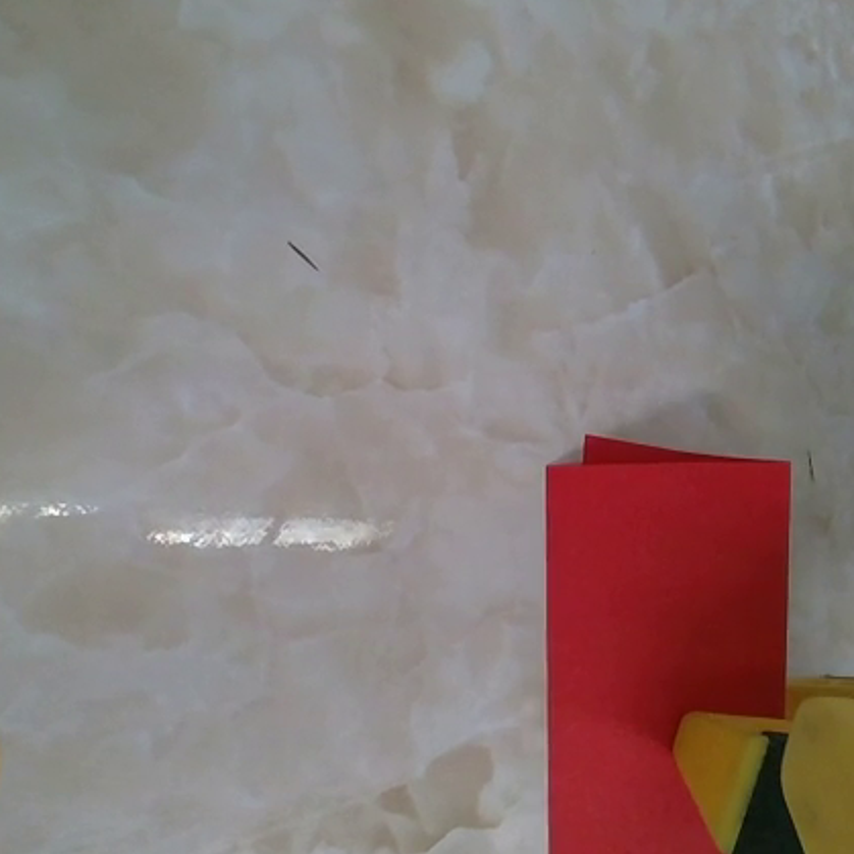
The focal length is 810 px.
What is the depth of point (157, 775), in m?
0.179
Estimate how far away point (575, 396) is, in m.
0.254
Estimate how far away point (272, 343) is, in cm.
19.5
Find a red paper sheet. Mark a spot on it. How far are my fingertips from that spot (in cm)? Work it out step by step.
Where the fingertips would meet: pixel (391, 733), depth ≈ 9.4 cm
Red paper sheet: pixel (667, 541), depth ≈ 24.0 cm
Forward = object depth - fingertip depth = 24.0 - 9.4 = 14.6 cm
Right of the fingertips ≈ 8.4 cm
Down from the fingertips ≈ -0.4 cm
Distance = √(forward² + right² + down²) = √(14.6² + 8.4² + (-0.4)²) = 16.8 cm
